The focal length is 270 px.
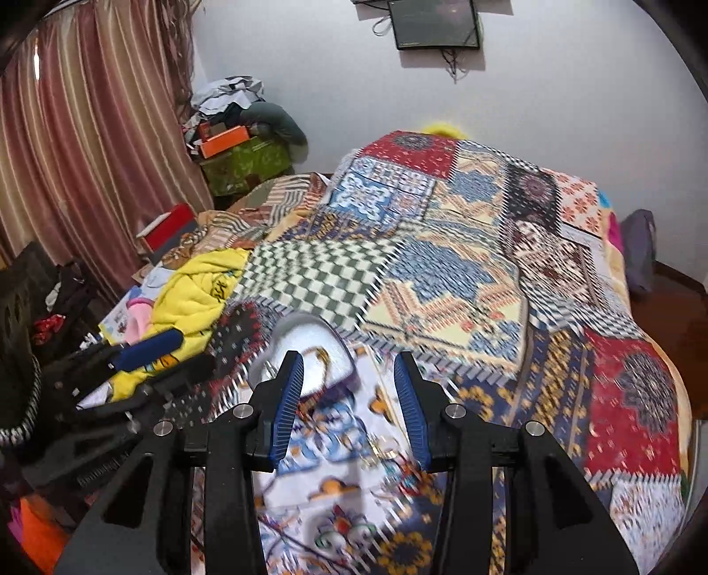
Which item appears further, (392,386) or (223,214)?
(223,214)

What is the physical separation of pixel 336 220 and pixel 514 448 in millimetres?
539

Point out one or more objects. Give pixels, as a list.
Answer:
- box [305,350]

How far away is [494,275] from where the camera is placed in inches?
12.15

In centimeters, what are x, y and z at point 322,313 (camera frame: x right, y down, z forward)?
(-2.7, 2.4, 32.1)

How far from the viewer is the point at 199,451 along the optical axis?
60 millimetres

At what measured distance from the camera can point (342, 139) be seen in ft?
4.819

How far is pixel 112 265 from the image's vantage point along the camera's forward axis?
1.221m

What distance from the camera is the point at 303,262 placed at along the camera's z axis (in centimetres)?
36.9

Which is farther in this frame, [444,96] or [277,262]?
[444,96]

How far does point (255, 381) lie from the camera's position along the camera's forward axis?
0.242 m

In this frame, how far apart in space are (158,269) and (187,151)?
1.162 metres

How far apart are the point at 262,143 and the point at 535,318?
1666mm

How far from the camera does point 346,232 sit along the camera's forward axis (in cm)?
54.5

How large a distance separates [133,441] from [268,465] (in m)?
0.076

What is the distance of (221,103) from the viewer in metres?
1.201

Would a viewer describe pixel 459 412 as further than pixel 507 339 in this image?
No

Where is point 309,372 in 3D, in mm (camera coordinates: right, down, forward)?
(-32, 74, 245)
